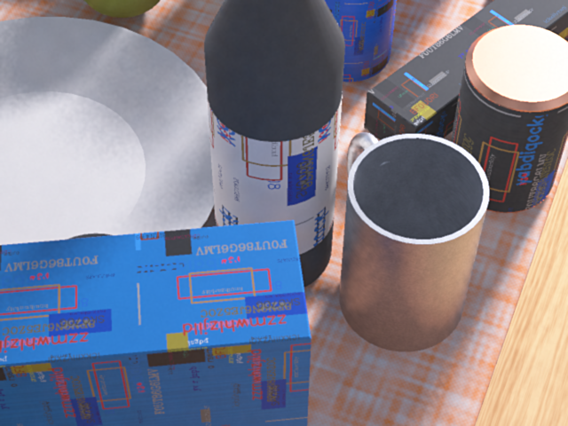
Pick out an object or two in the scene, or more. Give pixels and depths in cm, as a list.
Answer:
- can (515,113): 72.7 cm

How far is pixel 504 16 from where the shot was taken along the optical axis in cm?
87.1

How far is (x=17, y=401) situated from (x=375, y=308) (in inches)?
10.51

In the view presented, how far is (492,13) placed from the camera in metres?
0.87

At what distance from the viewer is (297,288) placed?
509 mm

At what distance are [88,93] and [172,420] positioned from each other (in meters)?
0.39

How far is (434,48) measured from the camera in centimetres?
85.1

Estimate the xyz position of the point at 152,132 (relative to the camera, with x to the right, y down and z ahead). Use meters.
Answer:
(-0.093, -0.057, 0.843)

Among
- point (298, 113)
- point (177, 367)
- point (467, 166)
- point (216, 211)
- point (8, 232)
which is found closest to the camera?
point (177, 367)

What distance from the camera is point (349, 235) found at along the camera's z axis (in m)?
0.69

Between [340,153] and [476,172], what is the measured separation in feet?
0.56

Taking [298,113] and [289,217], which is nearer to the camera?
[298,113]

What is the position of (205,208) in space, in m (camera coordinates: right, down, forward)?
(-0.051, -0.003, 0.781)

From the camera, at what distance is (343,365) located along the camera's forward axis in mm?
738

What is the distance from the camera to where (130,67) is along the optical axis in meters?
0.87

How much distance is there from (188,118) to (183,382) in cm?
35.5

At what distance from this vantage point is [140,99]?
2.816ft
